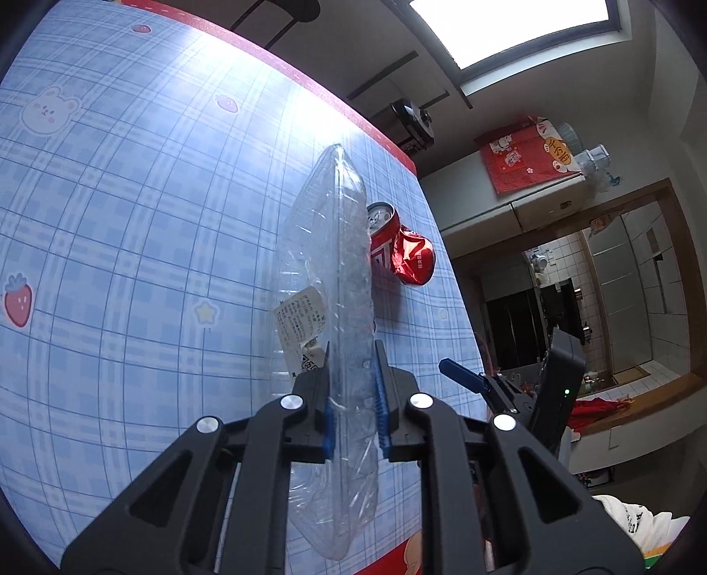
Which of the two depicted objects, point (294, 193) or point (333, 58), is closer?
point (294, 193)

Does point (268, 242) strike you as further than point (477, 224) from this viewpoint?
No

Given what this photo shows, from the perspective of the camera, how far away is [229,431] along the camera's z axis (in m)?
0.066

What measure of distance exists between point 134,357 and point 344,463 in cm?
11.9

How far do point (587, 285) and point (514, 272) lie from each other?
46.53 inches

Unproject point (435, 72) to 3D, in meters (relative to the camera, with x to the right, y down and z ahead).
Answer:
(0.411, -1.062, 1.019)

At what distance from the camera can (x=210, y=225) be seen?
0.166 m

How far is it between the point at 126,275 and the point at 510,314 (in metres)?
3.504

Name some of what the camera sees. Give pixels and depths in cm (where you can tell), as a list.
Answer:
- crumpled clear plastic container (331,248)
- white label (300,323)
- blue plaid tablecloth (132,221): 12.2 cm

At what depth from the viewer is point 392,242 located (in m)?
0.264

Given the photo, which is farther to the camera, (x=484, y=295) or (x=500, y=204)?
(x=484, y=295)

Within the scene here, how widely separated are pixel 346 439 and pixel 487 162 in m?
1.731

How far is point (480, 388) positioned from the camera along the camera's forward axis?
0.234 meters

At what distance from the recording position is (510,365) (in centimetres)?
283.9

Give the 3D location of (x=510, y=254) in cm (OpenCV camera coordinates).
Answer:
(126.5, -24.1, 193.0)

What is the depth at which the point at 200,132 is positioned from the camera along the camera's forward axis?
0.173 metres

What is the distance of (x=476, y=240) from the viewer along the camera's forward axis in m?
1.681

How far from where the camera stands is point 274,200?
21.7 cm
